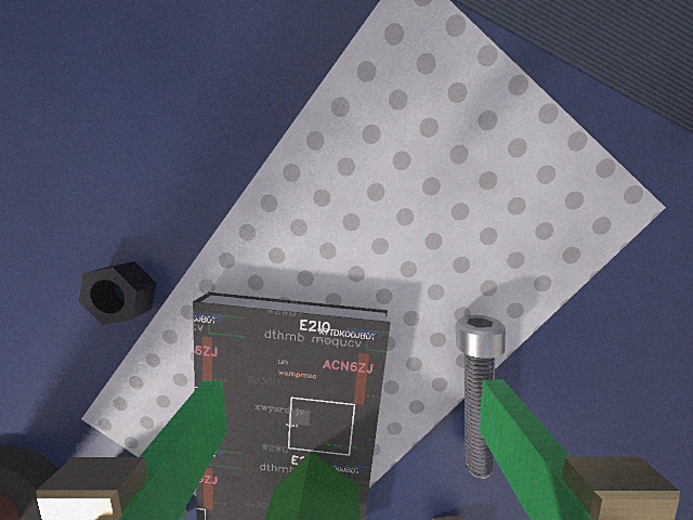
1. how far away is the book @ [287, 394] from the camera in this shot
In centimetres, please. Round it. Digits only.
21
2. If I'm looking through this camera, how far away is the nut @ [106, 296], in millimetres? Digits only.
215
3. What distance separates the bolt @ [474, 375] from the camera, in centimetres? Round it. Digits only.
20
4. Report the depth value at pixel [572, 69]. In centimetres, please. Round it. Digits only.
18
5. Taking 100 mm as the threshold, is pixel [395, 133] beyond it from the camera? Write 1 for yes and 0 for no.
1
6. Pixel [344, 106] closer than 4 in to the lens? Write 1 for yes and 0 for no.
0
